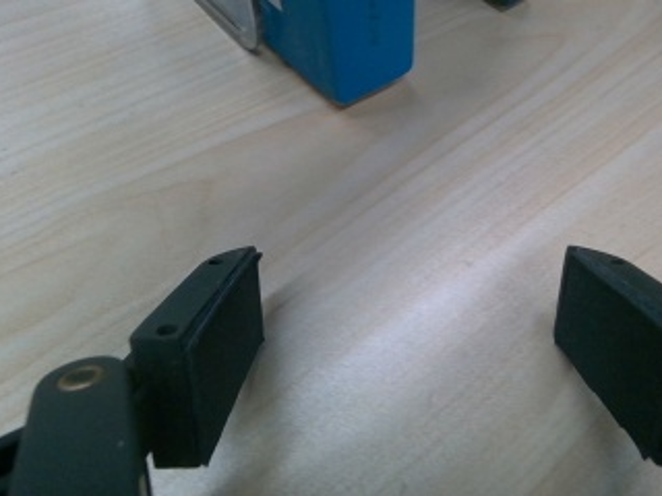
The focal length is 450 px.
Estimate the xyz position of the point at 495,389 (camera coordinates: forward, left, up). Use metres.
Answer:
(0.098, -0.037, -0.032)

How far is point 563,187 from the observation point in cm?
12.5

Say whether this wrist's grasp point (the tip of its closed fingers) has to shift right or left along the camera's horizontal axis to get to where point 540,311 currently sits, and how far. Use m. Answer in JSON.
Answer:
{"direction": "right", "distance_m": 0.033}

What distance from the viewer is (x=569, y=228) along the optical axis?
0.118 meters

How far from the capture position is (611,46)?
0.504 feet

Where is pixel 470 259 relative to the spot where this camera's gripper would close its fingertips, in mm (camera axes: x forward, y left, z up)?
(3, -18, 5)

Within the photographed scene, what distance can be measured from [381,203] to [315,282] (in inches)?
1.17

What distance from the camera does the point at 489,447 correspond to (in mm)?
93

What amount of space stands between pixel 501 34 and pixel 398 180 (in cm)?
7.9

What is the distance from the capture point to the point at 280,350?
0.107 metres

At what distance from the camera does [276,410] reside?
0.328 ft

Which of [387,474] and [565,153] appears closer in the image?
[387,474]

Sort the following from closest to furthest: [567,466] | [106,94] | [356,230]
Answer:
1. [567,466]
2. [356,230]
3. [106,94]

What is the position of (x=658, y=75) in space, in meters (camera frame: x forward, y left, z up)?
(0.145, -0.113, 0.060)

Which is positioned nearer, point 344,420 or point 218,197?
point 344,420

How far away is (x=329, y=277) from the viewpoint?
11.5 cm

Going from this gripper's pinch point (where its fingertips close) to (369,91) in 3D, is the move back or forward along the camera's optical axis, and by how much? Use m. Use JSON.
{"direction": "forward", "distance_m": 0.035}

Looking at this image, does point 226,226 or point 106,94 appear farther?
point 106,94

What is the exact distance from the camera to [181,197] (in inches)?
5.15

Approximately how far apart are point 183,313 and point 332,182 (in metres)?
0.069

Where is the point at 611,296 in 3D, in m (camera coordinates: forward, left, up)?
(0.068, -0.044, -0.008)

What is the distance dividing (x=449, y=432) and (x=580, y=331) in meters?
0.036

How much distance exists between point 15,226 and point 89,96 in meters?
0.051

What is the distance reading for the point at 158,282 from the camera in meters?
0.118

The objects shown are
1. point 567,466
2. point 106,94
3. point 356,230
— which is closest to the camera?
point 567,466

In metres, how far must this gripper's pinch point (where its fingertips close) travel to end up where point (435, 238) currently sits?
0.015

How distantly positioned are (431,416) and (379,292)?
0.104 ft
